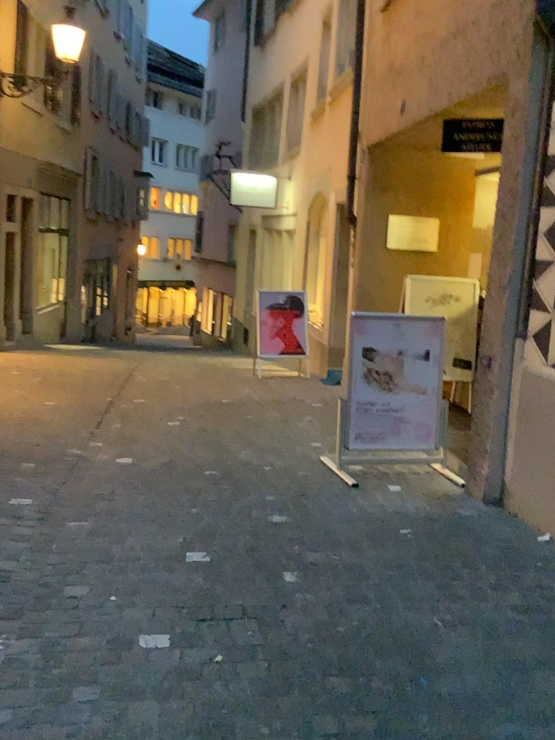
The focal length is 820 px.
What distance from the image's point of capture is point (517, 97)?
4.35 meters

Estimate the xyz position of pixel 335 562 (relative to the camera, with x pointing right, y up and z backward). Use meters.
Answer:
(0.26, -0.85, -3.64)

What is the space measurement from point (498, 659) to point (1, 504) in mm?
2557

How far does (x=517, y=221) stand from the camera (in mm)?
4324

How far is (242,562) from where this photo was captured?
358 cm

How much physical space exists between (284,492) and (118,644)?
206 cm

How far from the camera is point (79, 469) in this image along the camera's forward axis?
4902 mm

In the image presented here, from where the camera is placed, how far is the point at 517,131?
14.3 ft

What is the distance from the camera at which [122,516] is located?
4.12 metres

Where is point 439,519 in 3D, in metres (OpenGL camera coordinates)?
(0.86, -0.79, -4.34)

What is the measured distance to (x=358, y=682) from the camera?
257cm

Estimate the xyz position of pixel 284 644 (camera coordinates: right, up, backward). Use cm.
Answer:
(3, -93, -281)

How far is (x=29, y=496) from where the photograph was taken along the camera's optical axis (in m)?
4.33

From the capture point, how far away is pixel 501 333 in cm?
453
